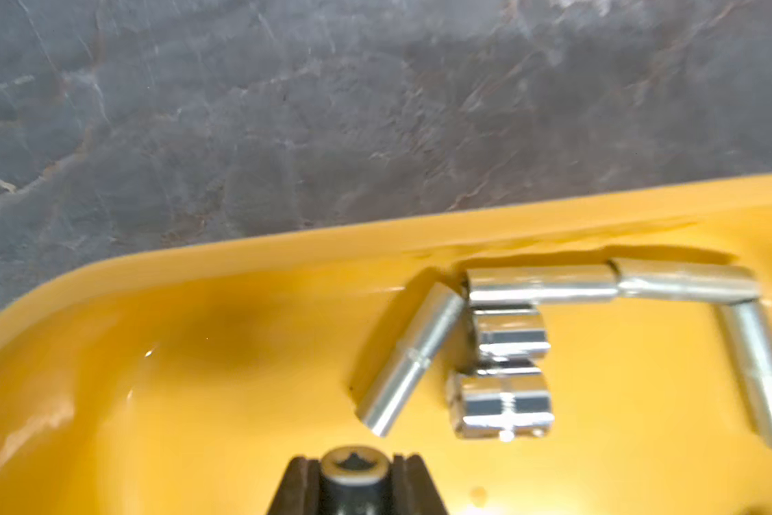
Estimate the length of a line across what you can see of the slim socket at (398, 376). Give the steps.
Real size ≈ 4.5 cm
Edge pixels: (368, 427), (452, 290)
Size in the image = √((452 - 368)² + (427 - 290)²) = 161 px
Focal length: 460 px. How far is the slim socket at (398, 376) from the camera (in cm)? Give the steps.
Distance = focal length × real size / size in the image = 460 × 4.5 / 161 = 12.9 cm
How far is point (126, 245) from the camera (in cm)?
14.6
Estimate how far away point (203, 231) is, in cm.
14.8
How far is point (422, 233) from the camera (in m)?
0.085
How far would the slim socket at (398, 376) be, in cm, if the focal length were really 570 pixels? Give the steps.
Distance = focal length × real size / size in the image = 570 × 4.5 / 161 = 15.9 cm
